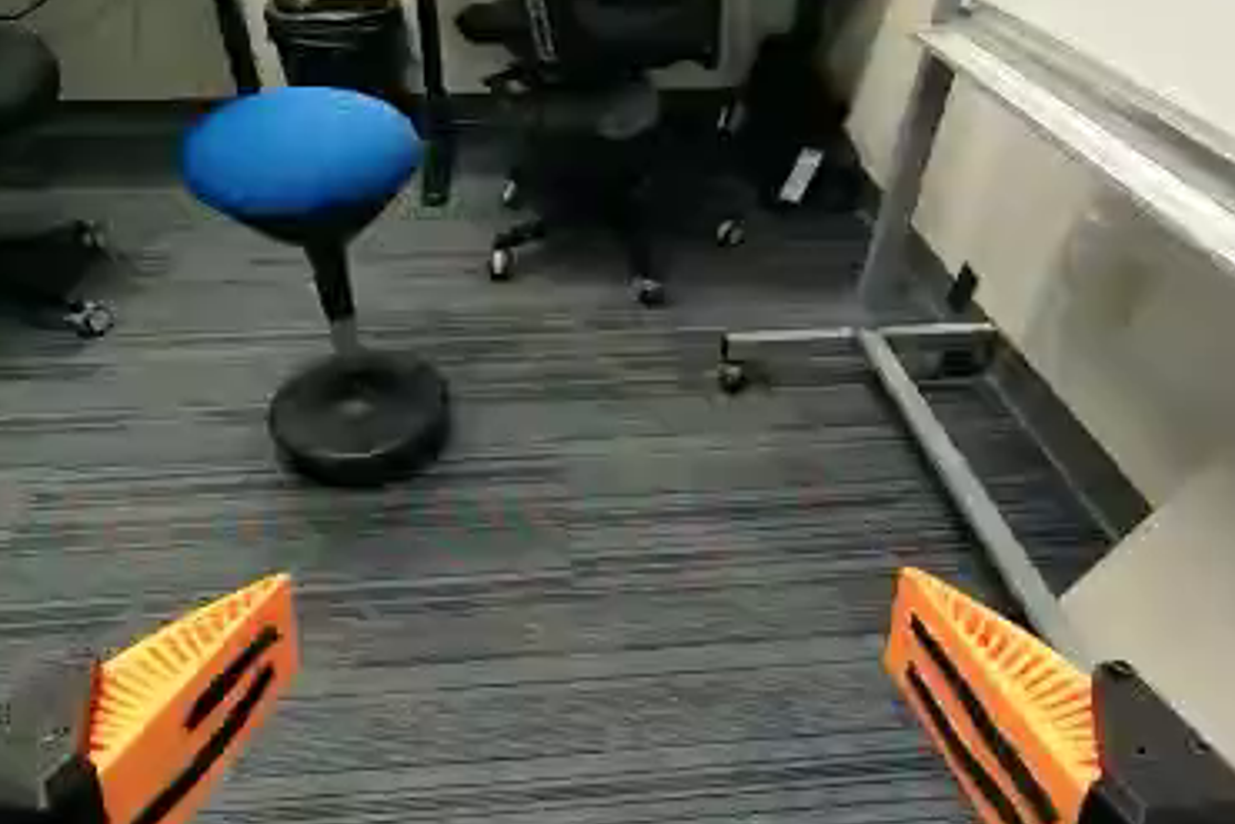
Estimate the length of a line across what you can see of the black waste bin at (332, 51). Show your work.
True size ~ 37.1 cm
Endpoints: (278, 51), (408, 51)
Size in pixels = 408 - 278 = 130 px
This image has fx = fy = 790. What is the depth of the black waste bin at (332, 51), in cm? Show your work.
Distance = focal length * true size / size in pixels = 790 * 37.1 / 130 = 225.5 cm
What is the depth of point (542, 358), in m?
1.680
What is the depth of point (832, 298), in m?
1.868
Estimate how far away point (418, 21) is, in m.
2.255
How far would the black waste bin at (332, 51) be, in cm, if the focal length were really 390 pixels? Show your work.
Distance = focal length * true size / size in pixels = 390 * 37.1 / 130 = 111.3 cm
